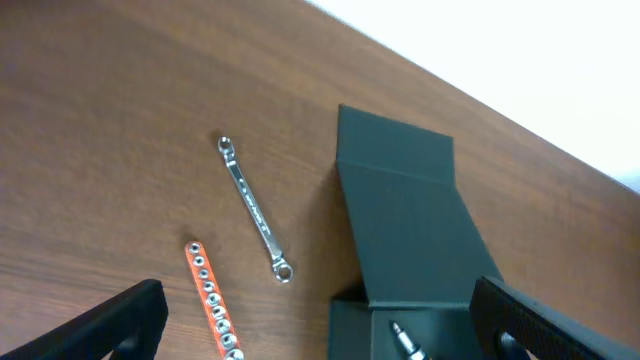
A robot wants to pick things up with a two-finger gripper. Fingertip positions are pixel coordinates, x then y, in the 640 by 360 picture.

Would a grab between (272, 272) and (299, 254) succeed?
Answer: No

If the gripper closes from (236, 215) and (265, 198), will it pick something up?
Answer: Yes

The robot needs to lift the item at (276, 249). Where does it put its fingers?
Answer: [[239, 215], [265, 204]]

